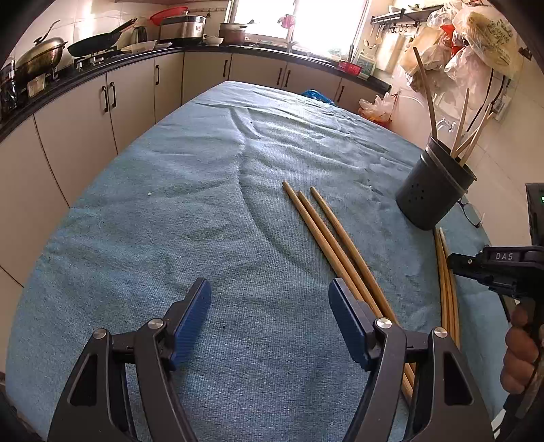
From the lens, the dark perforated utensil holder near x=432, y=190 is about 7in away.
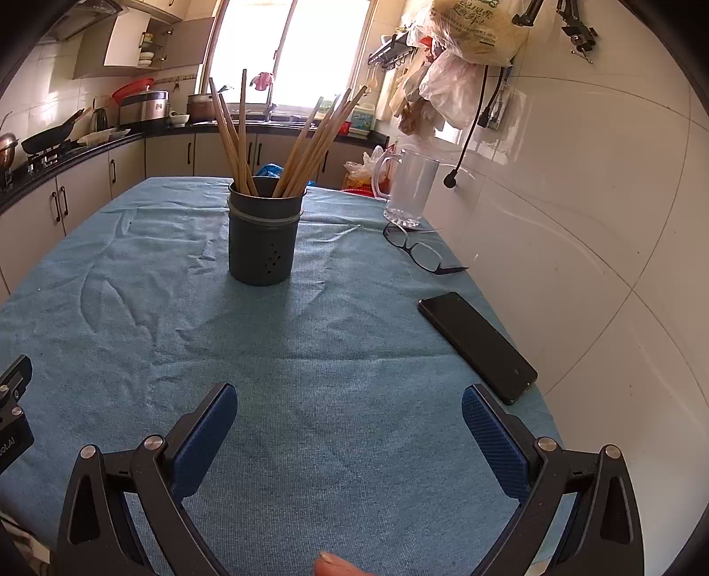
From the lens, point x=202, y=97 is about 46in away.
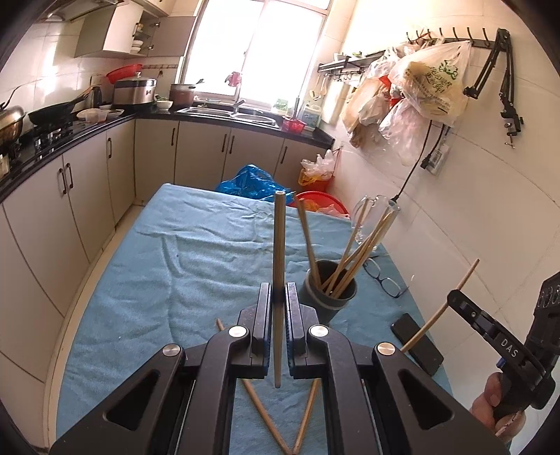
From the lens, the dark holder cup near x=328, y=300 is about 11in away.
